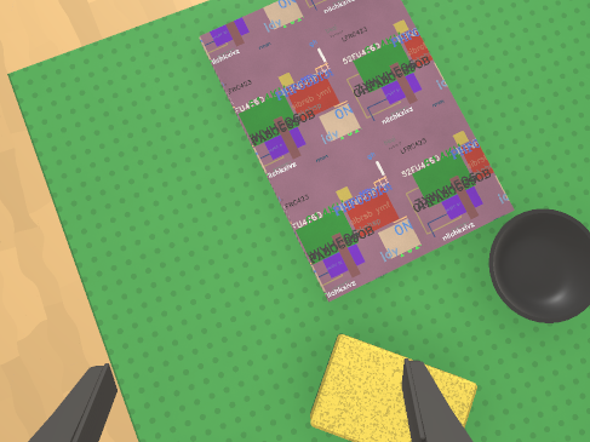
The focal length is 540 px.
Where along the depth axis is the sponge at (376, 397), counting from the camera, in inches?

13 inches.

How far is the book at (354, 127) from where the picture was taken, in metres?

0.39 metres.

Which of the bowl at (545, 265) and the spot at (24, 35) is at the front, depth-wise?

The bowl at (545, 265).

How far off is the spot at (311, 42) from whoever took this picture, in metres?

0.40 metres.

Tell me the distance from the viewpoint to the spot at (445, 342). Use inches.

15 inches.

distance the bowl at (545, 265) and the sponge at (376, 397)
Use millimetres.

154 millimetres.

